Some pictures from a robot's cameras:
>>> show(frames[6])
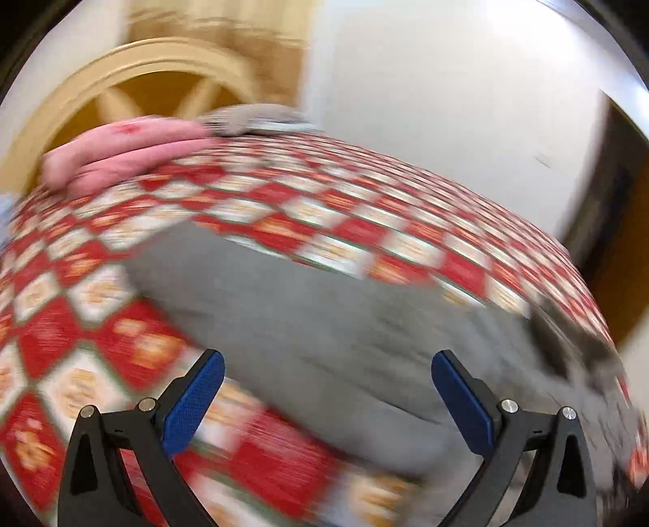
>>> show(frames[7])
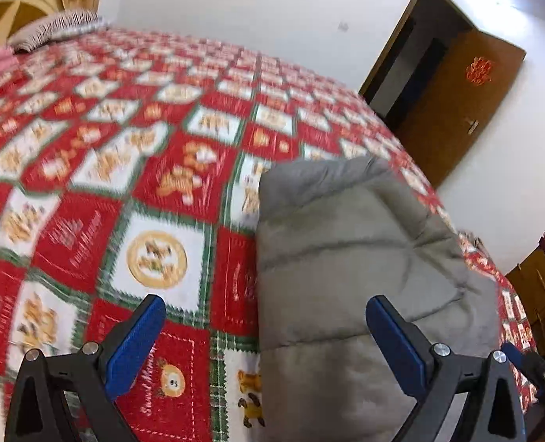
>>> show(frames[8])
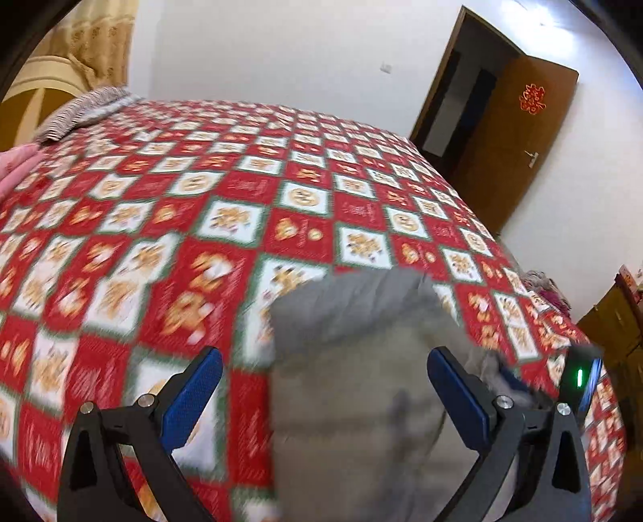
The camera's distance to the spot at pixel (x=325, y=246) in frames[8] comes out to 326 mm.
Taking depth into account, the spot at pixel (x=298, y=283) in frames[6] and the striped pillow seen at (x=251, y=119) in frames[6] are 1098 mm apart.
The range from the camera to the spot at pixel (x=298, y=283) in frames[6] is 253 mm.
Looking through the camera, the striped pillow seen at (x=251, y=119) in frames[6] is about 973 mm away.
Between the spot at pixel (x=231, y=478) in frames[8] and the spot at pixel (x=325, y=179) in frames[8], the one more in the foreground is the spot at pixel (x=231, y=478) in frames[8].
